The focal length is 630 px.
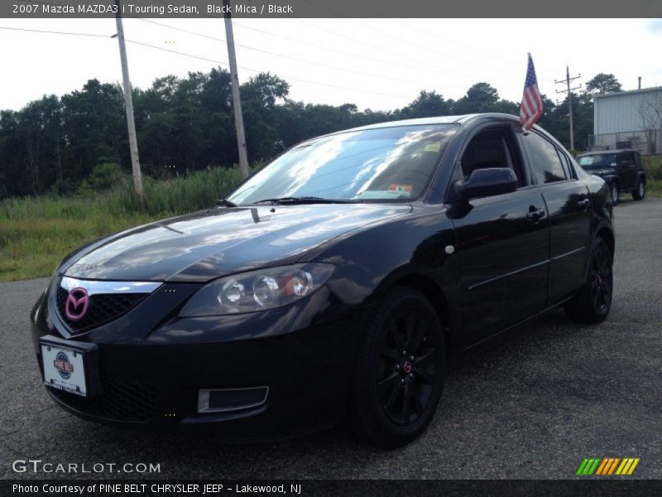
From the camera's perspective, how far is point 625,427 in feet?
9.75

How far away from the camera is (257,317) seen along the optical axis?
2338 millimetres

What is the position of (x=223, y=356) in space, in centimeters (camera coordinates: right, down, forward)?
(-39, 39, 230)

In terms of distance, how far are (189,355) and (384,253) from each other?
0.94 meters

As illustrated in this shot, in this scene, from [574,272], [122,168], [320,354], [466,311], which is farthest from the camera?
[122,168]

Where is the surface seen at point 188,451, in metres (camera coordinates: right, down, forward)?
(-0.63, 0.90, 2.81)

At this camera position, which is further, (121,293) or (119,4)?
(119,4)

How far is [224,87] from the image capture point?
65.9 meters

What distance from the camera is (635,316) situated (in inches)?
203

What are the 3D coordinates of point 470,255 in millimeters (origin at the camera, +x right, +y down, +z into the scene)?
(718, 36, 3262)

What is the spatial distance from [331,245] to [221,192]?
1554 cm

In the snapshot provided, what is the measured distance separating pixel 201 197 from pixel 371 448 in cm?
1538

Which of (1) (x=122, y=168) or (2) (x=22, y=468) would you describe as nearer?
(2) (x=22, y=468)

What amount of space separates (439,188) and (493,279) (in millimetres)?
584

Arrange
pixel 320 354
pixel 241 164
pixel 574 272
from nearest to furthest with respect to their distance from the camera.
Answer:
pixel 320 354, pixel 574 272, pixel 241 164

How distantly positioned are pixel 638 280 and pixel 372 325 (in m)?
5.17

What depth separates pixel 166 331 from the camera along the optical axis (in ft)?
7.64

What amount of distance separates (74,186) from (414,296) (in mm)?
58135

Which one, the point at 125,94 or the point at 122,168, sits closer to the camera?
the point at 125,94

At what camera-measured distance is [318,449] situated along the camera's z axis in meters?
2.78

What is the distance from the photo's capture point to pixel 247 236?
2.79m

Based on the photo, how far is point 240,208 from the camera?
11.9ft

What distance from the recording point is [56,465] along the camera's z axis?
8.91ft
